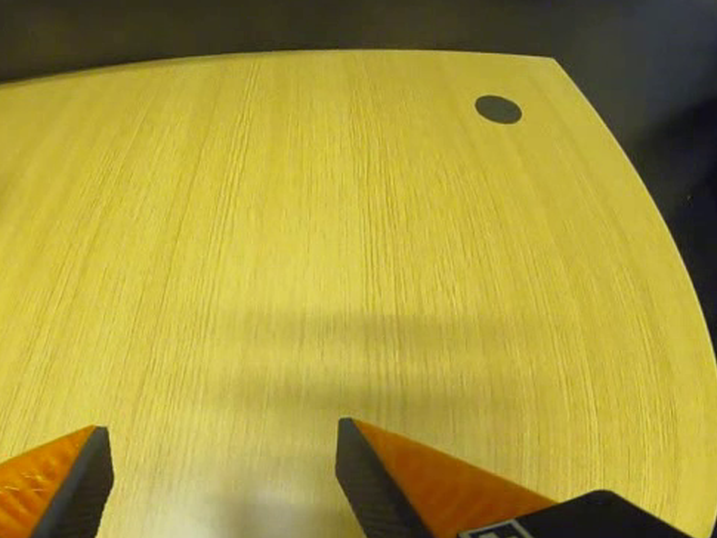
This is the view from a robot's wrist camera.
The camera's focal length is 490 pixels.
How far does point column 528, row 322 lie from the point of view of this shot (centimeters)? It's roughly 34.6 centimeters from the lens.
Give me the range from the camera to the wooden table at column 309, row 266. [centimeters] The camera is 36.6 centimeters from the wooden table at column 309, row 266.
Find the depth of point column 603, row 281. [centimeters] Its depth is about 36.9 centimeters.
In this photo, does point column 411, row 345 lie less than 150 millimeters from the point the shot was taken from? no
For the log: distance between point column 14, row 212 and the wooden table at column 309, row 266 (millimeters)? ~304 millimeters
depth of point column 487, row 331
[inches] I'd say 13.4 inches.
